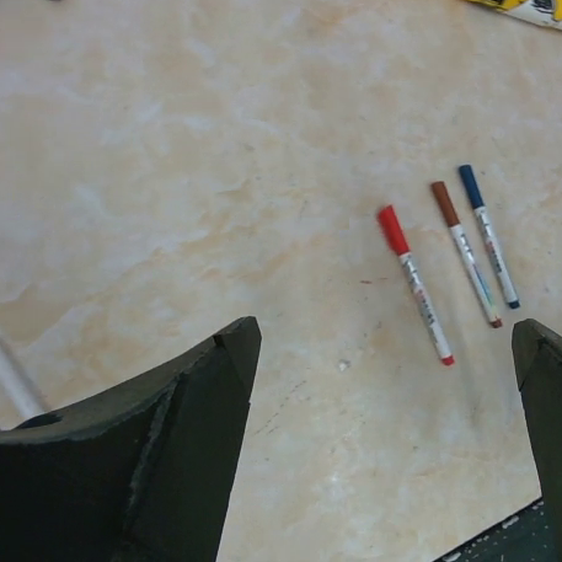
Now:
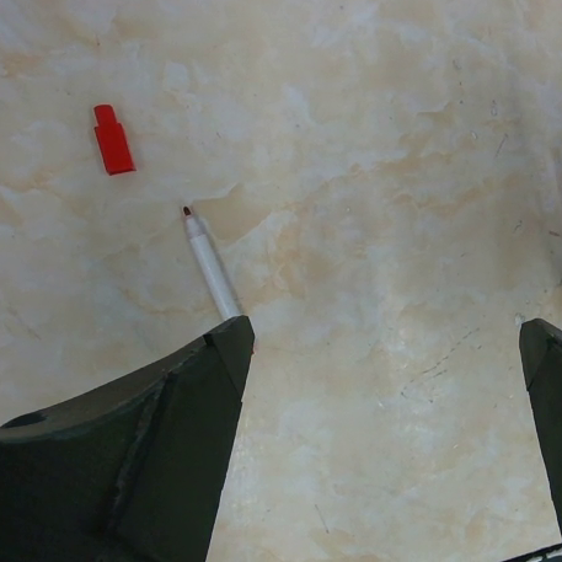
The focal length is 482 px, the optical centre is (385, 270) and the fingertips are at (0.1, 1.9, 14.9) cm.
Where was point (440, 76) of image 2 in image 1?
[234, 158]
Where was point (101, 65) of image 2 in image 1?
out of view
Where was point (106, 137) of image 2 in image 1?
out of view
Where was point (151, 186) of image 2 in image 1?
out of view
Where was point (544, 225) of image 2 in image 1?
[354, 276]
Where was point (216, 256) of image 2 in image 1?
[11, 360]
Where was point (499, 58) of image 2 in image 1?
[290, 136]
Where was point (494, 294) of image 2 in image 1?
[315, 346]
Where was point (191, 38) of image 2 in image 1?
out of view
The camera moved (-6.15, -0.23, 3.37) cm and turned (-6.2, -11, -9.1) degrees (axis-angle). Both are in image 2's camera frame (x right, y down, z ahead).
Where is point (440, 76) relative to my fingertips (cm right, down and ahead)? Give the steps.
Match in image 1: (234, 158)
Lens distortion: small
Corrected for the turn = (234, 158) rotated by (6.2, 11, 9.1) degrees = (351, 91)
Parallax in x = 351 - 440 = -89 px
Pixels from centre = 351 - 385 = -34 px
Depth = (focal length × move right - pixels from centre × move ahead) / parallax = (482 × (-6.15) - (-34) × 3.37) / (-89) = (-2964.3 - (-114.58)) / (-89) = -2849.72 / (-89) = 32.0 cm
Right of the camera = (x - centre x) × depth / focal length = (440 - 385) × 32.0 / 482 = 3.7 cm
Down from the camera = (y - centre y) × depth / focal length = (76 - 270) × 32.0 / 482 = -12.9 cm
From the fingertips = (right, down, depth) - fingertips = (3.7, -12.9, 32.0) - (0.1, 1.9, 14.9) = (3.6, -14.8, 17.1) cm
Between the fingers? no
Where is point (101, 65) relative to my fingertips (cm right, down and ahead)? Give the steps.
Match in image 1: out of view, so can't triangulate
Estimated depth ≈ 24.9 cm
Right of the camera ≈ -14.9 cm
Down from the camera ≈ -10.7 cm
From the fingertips = (right, down, depth) - fingertips = (-14.9, -10.7, 24.9) - (0.1, 1.9, 14.9) = (-15.0, -12.6, 10.0) cm
Between the fingers? no
